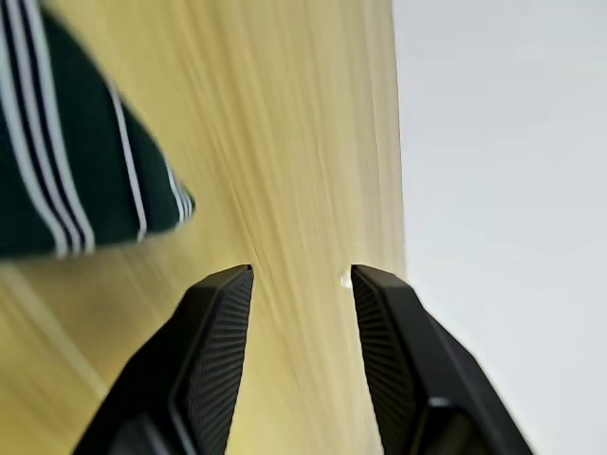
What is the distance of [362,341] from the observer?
84 millimetres

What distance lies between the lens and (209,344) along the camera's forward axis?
0.063 metres

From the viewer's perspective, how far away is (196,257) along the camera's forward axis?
0.436 ft

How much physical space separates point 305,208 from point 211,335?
0.181 m

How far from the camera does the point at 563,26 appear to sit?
367mm

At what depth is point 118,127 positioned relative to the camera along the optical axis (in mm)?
90

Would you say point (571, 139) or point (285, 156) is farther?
point (571, 139)

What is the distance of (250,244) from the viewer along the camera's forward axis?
0.571ft

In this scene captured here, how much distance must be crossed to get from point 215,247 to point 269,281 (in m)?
0.057

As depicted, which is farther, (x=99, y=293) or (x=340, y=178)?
(x=340, y=178)

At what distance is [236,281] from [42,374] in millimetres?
65

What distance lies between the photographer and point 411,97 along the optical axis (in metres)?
0.497

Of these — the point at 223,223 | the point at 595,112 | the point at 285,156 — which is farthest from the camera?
the point at 595,112

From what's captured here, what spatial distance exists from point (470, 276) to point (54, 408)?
25.13 inches

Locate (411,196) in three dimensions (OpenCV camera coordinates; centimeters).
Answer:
(21.5, -9.6, 57.2)

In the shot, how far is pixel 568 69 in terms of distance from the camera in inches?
15.17

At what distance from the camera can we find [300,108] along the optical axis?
0.723 ft

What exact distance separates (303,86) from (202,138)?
124 millimetres

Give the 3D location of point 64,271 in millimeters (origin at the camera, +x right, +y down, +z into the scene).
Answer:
(-71, 8, 85)

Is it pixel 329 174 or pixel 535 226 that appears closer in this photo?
pixel 329 174

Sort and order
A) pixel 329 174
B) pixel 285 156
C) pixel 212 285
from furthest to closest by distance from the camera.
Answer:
1. pixel 329 174
2. pixel 285 156
3. pixel 212 285

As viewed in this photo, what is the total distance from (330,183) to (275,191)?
0.336 feet

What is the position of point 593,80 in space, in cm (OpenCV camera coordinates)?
(39.1, -22.2, 37.6)
